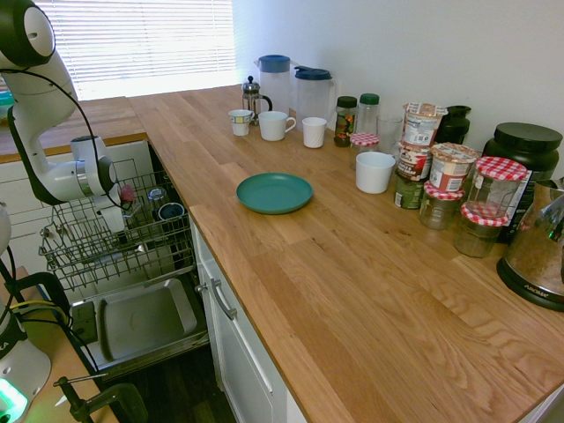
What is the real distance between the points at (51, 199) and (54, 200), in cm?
0.6
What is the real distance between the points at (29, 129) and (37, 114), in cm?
4.9
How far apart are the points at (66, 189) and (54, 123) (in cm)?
17.9
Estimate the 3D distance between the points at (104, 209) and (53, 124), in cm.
28.4
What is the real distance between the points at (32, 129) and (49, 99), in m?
0.089
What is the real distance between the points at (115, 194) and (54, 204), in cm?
15.0
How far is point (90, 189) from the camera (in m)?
0.846
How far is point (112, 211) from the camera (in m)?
0.938
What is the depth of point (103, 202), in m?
0.922
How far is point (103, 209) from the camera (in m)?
0.933
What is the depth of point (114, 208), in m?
0.940
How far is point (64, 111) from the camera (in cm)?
69.7
